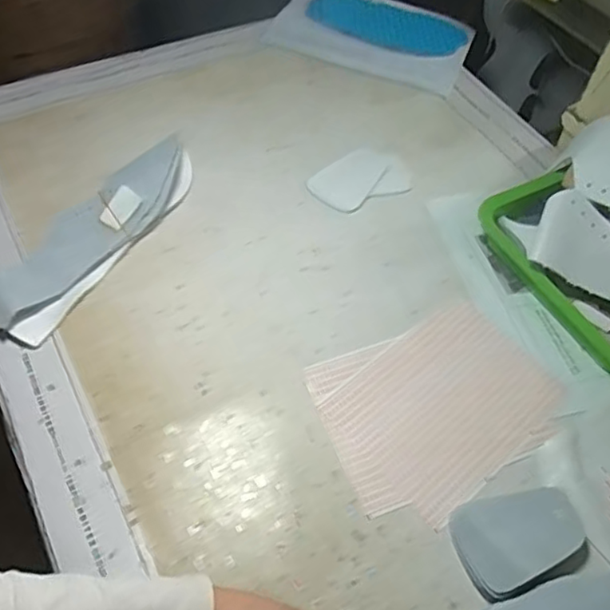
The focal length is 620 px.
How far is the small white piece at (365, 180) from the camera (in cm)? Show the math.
Endpoints: (311, 194), (401, 160)
True span ≈ 11.7 cm
Span in the image = √((401 - 311)² + (194 - 160)²) = 96 px
Distance from the camera = focal length · true span / span in the image = 620 · 11.7 / 96 = 75.6 cm
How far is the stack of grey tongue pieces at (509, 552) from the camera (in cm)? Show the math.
Endpoints: (461, 564), (577, 513)
True span ≈ 10.4 cm
Span in the image = √((577 - 461)² + (564 - 513)²) = 127 px
Distance from the camera = focal length · true span / span in the image = 620 · 10.4 / 127 = 50.8 cm
